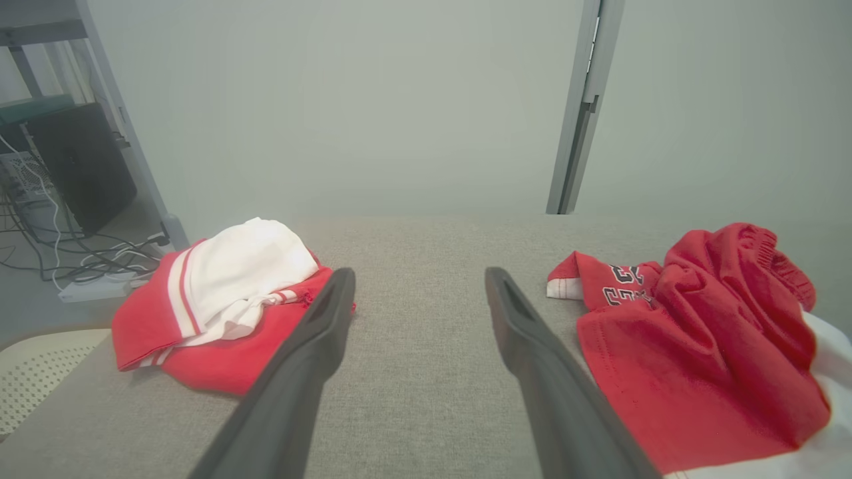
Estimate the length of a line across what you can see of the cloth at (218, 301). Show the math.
Actual span ≈ 16.6 cm
Endpoints: (166, 371), (278, 223)
Span in the image = √((278 − 166)² + (371 − 223)²) = 186 px
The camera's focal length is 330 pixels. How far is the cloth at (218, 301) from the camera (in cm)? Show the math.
Depth = focal length × actual span ÷ span in the image = 330 × 16.6 ÷ 186 = 29.5 cm
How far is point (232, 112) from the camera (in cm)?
69.5
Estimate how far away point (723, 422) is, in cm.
19.9
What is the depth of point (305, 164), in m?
0.75
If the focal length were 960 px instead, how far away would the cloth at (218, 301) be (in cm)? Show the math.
Depth = focal length × actual span ÷ span in the image = 960 × 16.6 ÷ 186 = 85.7 cm
